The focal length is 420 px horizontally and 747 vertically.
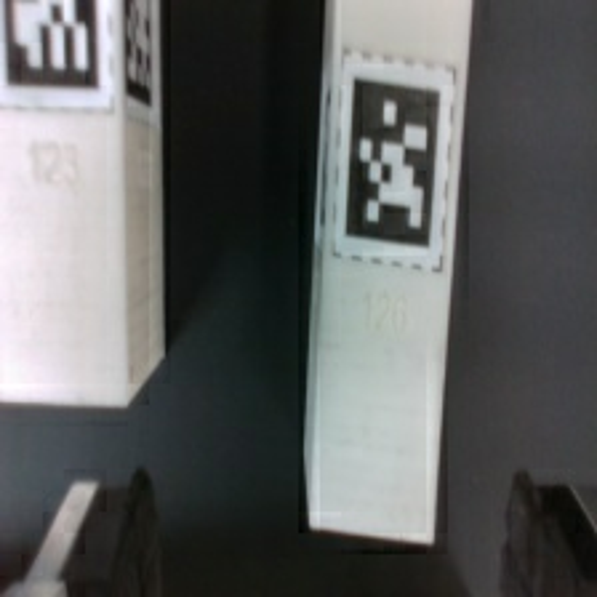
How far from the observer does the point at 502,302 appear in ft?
0.432

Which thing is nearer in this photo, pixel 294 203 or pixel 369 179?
pixel 369 179

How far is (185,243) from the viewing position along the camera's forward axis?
0.414 ft

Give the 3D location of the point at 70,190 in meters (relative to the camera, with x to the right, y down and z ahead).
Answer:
(-0.052, -0.013, 0.095)

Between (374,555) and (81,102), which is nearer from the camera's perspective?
(81,102)

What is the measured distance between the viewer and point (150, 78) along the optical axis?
4.52 inches

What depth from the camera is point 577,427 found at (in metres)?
0.135

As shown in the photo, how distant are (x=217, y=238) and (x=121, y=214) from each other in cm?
3.4

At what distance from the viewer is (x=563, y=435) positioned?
13.5 cm

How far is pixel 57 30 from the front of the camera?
9.2 centimetres

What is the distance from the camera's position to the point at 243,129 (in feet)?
0.409

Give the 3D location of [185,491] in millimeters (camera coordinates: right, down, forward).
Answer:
(-36, 35, 131)

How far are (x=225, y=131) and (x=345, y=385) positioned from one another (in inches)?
2.24

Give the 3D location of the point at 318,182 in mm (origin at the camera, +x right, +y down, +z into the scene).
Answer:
(4, -18, 118)

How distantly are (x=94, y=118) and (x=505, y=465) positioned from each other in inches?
5.09

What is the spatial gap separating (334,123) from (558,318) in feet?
0.282

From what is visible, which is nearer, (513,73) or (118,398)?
(118,398)

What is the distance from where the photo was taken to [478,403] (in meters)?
0.133

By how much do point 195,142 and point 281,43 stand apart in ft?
0.098

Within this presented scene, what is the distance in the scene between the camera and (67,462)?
0.424 ft

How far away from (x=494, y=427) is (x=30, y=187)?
13.3 cm
